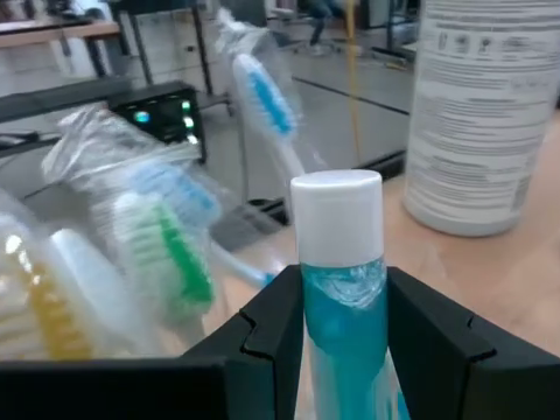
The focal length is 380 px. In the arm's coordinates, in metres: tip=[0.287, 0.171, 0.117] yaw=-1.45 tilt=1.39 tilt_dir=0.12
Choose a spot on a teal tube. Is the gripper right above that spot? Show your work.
Teal tube: at (338, 291)
Where the gripper would land: (342, 279)
Offset right in the image ≈ -0.003 m
Offset up in the image ≈ -0.017 m
Image right, in the arm's axes = (cos(yaw), sin(yaw)) = (cos(-1.45), sin(-1.45)) = (0.121, -0.993)
Image up, in the arm's axes = (-sin(yaw), cos(yaw)) = (0.993, 0.121)
Move = offset right × image right + offset up × image up = -0.003 × (0.121, -0.993) + (-0.017) × (0.993, 0.121) = (-0.017, 0.001) m
Target = tip + move = (0.287, 0.171) + (-0.017, 0.001) = (0.270, 0.172) m
Distance to move = √((-0.017)² + 0.001²) = 0.017 m
Lined up (within 0.02 m)? 0.017 < 0.02, so yes
